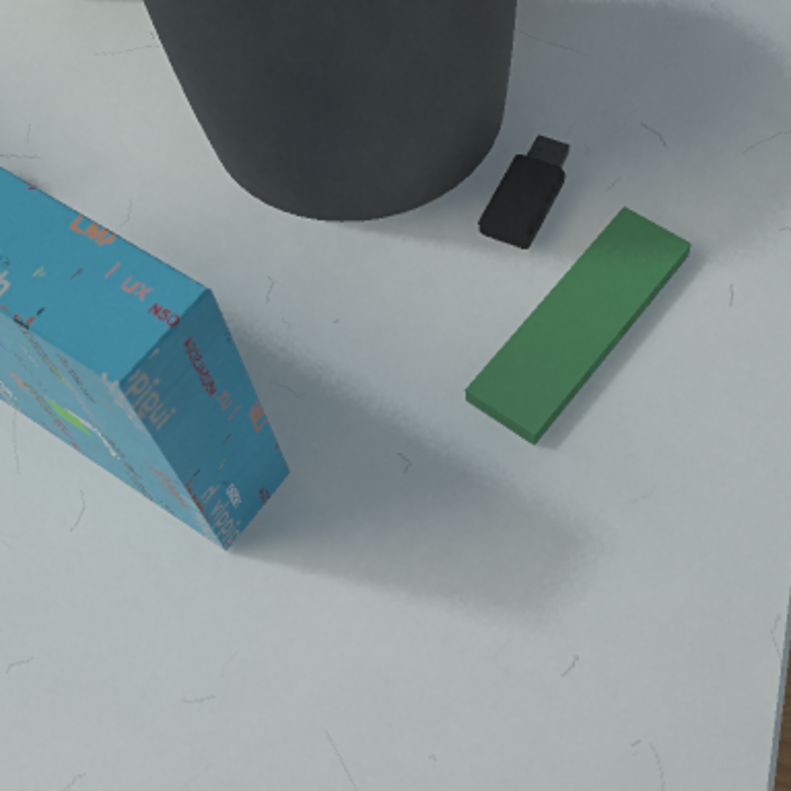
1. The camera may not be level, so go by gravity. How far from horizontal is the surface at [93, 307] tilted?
0 deg.
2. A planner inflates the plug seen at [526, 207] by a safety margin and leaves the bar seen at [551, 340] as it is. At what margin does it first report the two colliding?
17 mm.
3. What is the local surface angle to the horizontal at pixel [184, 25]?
89 deg.
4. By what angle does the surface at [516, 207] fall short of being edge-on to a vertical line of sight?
90 deg.
